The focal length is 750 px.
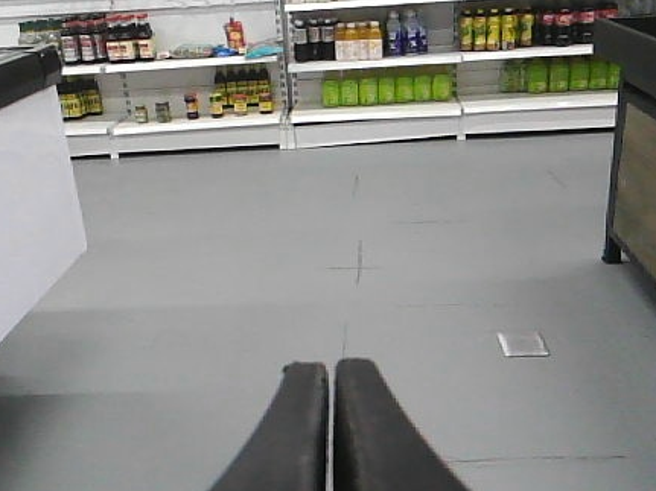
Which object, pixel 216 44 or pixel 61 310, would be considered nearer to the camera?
pixel 61 310

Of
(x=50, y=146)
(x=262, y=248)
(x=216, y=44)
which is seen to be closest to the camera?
(x=50, y=146)

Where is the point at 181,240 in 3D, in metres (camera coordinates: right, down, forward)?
(-0.551, -0.018, 2.830)

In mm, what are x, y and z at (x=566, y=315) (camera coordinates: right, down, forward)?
(666, 195, 2112)

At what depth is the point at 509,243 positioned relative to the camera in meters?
2.610

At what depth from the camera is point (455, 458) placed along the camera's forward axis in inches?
62.26

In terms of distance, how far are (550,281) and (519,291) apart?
0.120 metres

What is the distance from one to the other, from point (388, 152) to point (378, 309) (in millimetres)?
1689

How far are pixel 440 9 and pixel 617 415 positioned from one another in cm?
285.4

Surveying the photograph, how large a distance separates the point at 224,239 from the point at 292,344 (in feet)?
2.832

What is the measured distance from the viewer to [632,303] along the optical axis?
2.151 m

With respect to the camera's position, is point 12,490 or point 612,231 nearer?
point 12,490

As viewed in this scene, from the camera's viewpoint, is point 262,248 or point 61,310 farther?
point 262,248

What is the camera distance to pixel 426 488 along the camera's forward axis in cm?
8.1

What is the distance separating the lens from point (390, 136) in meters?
3.915

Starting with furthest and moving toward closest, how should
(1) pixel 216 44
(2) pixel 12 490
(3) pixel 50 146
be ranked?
1. (1) pixel 216 44
2. (3) pixel 50 146
3. (2) pixel 12 490

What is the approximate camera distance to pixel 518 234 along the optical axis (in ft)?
8.779

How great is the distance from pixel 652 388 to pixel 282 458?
1.869 metres

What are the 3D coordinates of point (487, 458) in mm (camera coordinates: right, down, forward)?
(330, 441, 1574)

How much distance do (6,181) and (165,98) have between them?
9.239ft

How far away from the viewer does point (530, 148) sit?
3.660m

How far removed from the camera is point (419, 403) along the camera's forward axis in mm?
1771

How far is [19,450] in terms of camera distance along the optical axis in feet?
5.586
